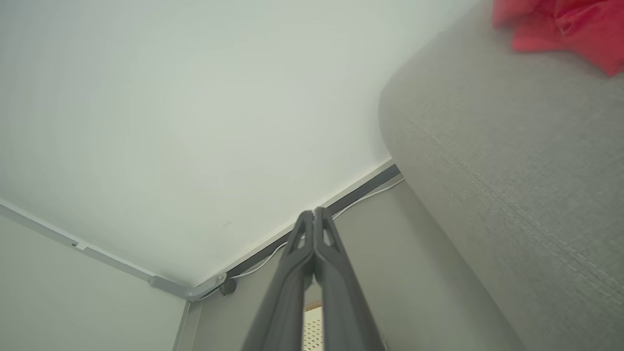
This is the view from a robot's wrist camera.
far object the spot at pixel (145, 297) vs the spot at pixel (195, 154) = spot at pixel (145, 297)
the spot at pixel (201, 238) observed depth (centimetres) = 84.3
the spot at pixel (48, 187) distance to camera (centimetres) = 64.9
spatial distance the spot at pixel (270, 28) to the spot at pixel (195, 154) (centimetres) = 36.6
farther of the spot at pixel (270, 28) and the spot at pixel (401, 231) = spot at pixel (401, 231)
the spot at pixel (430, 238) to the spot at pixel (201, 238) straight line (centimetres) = 72.8
